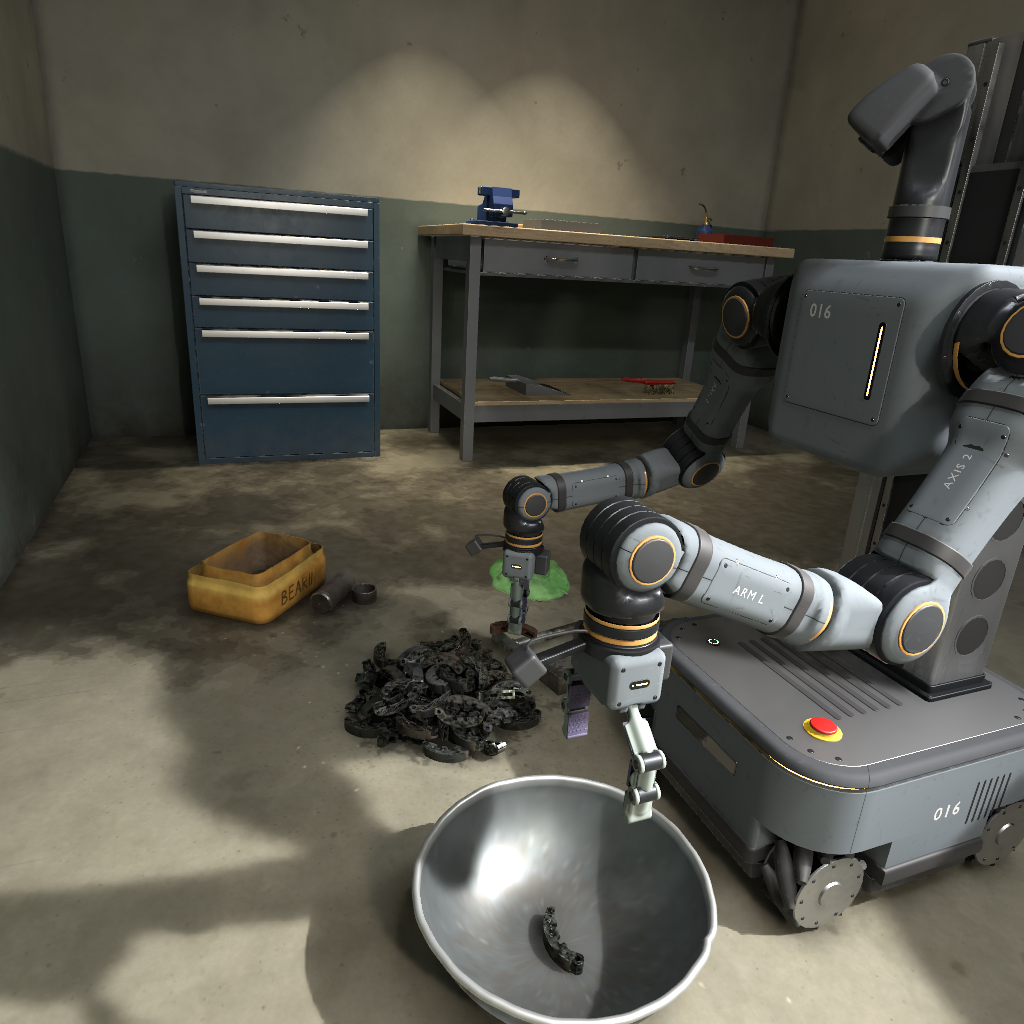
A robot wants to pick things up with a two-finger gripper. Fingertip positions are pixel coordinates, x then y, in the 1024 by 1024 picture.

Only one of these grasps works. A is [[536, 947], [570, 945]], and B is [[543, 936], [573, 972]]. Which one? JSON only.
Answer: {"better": "A", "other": "too_narrow"}

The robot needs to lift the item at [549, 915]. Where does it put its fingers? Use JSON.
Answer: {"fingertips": [[543, 964], [565, 934]]}

